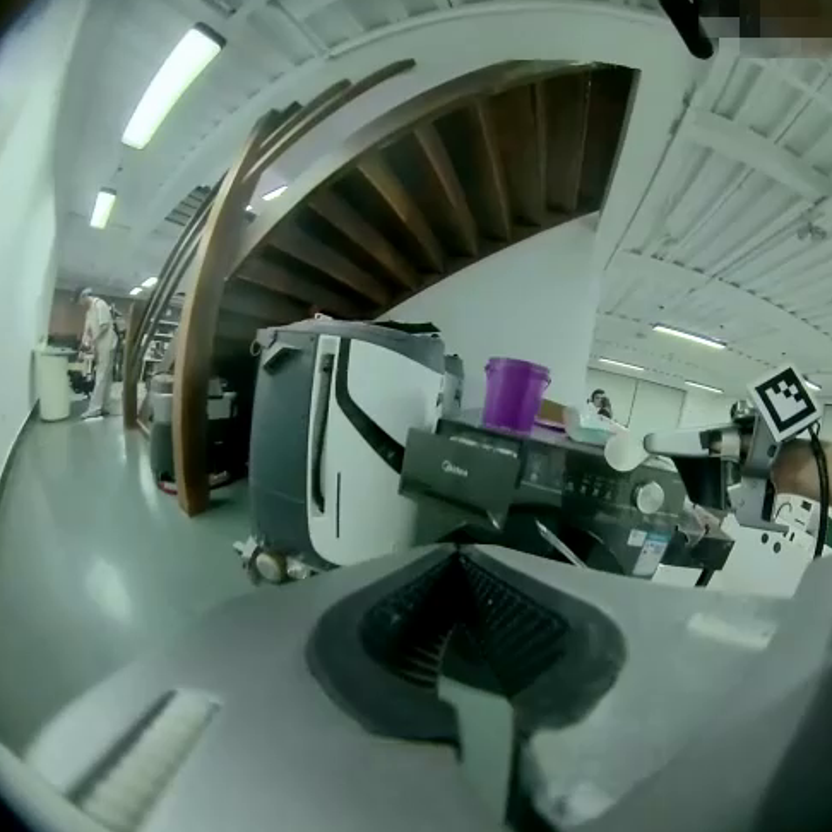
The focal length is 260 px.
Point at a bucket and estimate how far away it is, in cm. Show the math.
Pixel: (514, 382)
Edges: (487, 390), (541, 400)
Apparent span = √((541 - 487)² + (400 - 390)²) = 55 px
Physical span ≈ 13.7 cm
Distance = focal length · physical span / apparent span = 260 · 13.7 / 55 = 64.8 cm
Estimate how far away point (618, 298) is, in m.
2.993
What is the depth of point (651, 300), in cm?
273.1
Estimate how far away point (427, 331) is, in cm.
96.5
